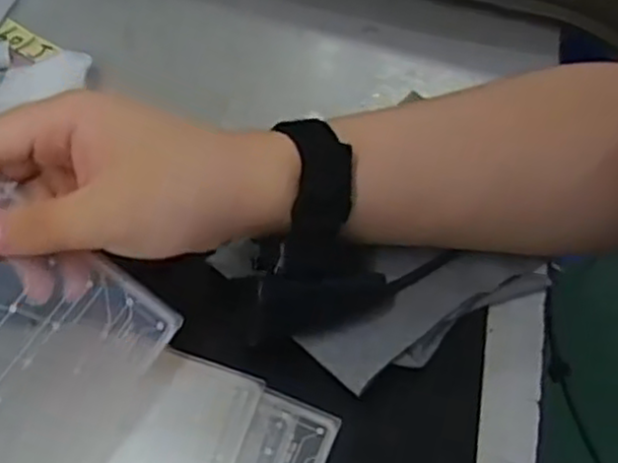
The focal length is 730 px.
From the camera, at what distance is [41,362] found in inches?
11.87

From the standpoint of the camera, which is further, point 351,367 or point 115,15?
point 115,15

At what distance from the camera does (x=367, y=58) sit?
1.685ft

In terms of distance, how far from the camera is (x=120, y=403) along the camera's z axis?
1.042 ft

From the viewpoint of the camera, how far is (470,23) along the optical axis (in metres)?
0.530

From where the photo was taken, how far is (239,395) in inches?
13.48

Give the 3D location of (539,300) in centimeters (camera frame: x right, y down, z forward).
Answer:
(11.9, 3.6, 38.9)

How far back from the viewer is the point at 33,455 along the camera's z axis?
294 millimetres

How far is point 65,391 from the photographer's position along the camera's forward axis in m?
0.306

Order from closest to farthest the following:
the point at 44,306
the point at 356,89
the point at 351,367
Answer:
the point at 44,306
the point at 351,367
the point at 356,89

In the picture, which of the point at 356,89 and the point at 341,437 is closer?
the point at 341,437

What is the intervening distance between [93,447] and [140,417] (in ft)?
0.080

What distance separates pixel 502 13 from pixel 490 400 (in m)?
0.294

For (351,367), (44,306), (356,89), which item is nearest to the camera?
(44,306)

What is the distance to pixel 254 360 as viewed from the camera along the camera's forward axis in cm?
35.0

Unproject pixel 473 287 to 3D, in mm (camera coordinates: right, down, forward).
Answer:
(83, 28, 379)

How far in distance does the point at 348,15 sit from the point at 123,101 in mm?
274

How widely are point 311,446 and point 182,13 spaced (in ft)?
1.134

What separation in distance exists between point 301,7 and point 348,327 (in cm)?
28.2

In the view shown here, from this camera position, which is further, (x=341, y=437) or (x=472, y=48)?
(x=472, y=48)

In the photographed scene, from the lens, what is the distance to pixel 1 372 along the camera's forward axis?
0.292 m

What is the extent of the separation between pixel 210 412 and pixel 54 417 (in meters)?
0.070

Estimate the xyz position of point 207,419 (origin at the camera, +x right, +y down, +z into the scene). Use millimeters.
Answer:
(-47, 86, 332)
